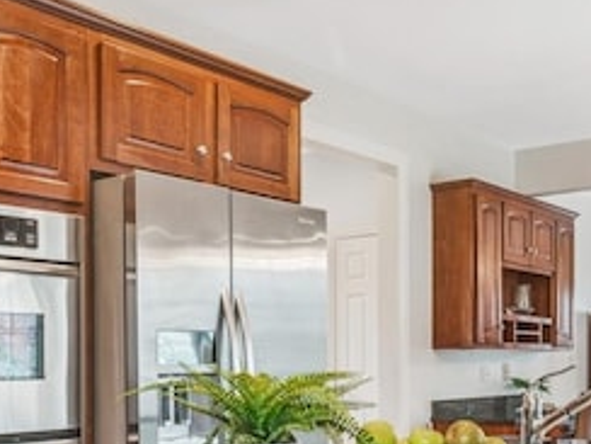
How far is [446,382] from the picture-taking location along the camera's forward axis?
17.4ft

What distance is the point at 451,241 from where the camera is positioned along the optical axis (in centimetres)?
516

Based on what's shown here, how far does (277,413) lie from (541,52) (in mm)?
3325

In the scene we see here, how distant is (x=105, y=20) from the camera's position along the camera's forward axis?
320 cm

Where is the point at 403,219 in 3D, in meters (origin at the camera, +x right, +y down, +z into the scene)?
(0.61, -0.01, 5.05)

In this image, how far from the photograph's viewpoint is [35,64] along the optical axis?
303cm

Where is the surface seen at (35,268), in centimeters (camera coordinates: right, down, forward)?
(-78, 15, 290)

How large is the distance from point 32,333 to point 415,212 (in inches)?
109

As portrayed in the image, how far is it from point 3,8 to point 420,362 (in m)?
3.03

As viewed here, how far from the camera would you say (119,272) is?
9.85 ft

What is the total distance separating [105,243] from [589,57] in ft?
8.28

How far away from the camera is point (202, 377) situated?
1.44 m

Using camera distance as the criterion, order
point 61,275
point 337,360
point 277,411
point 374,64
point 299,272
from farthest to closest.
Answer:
point 337,360 > point 374,64 > point 299,272 > point 61,275 > point 277,411

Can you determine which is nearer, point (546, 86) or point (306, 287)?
point (306, 287)

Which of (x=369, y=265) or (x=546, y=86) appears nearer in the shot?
(x=546, y=86)

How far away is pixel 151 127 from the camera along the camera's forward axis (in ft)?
10.9

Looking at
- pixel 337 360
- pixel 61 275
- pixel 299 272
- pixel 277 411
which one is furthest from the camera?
pixel 337 360

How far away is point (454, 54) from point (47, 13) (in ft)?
6.60

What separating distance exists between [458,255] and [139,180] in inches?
101

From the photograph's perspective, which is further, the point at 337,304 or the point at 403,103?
the point at 337,304

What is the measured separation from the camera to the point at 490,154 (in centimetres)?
589

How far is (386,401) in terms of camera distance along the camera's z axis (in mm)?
5118

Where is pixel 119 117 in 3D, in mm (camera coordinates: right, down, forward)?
(-579, -341, 3237)
